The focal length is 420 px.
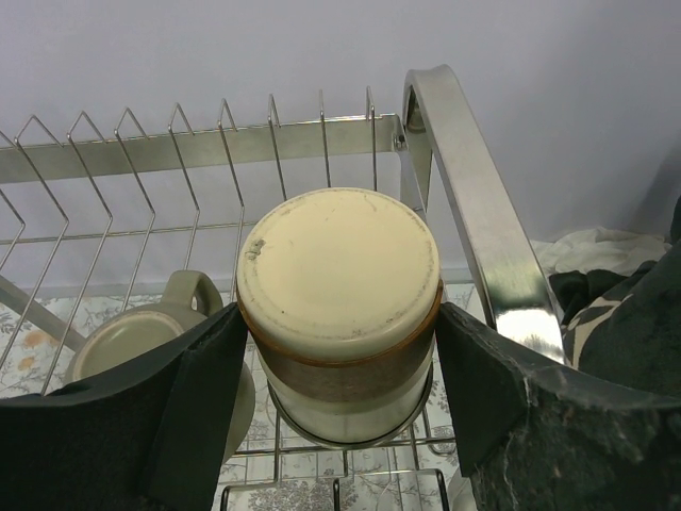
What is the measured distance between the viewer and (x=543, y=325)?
120 mm

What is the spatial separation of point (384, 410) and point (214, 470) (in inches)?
2.38

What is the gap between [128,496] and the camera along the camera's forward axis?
0.063 metres

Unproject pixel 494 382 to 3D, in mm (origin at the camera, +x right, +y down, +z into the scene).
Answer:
(28, 23, 79)

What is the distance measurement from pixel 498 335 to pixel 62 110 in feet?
1.575

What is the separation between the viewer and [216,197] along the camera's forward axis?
52.8 centimetres

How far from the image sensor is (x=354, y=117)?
0.267 metres

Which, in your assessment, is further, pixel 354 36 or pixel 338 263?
pixel 354 36

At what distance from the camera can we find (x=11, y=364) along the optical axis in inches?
22.83

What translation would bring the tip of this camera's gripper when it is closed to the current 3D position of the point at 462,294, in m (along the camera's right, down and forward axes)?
(0.174, 0.031, 0.463)

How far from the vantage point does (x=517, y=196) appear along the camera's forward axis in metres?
0.537

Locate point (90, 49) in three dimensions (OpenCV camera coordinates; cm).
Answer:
(-22.7, -18.9, 36.9)

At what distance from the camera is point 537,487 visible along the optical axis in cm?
6.5

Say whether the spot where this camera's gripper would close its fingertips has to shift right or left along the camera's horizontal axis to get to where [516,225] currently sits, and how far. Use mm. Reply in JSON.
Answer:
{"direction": "right", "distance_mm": 60}

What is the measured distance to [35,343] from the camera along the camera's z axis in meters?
0.598

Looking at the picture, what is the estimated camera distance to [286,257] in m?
0.124

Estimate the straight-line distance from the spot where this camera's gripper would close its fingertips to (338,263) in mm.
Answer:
33

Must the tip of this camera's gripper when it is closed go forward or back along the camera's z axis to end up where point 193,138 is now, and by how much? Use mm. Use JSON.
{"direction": "forward", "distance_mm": 119}

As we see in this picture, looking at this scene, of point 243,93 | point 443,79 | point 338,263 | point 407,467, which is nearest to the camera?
point 338,263

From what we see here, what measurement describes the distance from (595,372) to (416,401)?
32.0cm

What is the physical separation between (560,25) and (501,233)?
13.03 inches

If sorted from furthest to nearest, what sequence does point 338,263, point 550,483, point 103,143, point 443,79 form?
point 103,143
point 443,79
point 338,263
point 550,483

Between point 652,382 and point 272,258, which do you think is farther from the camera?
point 652,382

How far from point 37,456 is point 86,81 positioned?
451 millimetres

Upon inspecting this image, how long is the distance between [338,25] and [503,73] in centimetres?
16.6

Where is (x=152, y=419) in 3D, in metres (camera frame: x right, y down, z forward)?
(-0.029, 0.024, 0.063)

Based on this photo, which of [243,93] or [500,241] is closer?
[500,241]
